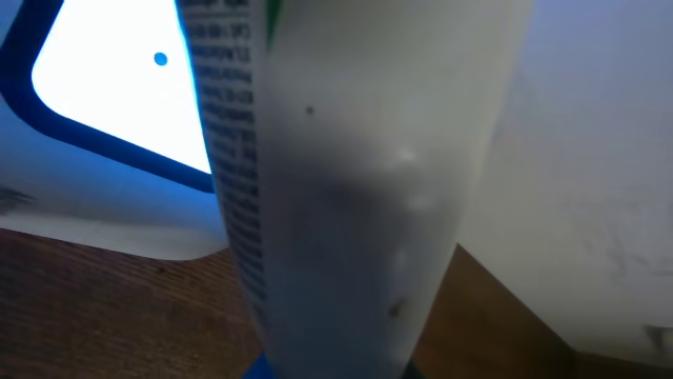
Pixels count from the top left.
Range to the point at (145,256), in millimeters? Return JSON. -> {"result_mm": 162}
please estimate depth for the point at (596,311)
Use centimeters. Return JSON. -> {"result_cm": 44}
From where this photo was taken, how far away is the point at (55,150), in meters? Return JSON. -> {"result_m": 0.09}
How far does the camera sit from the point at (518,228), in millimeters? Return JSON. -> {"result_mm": 319}
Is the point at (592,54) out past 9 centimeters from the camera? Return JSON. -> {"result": true}
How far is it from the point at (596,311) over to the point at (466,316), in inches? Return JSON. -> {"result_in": 8}
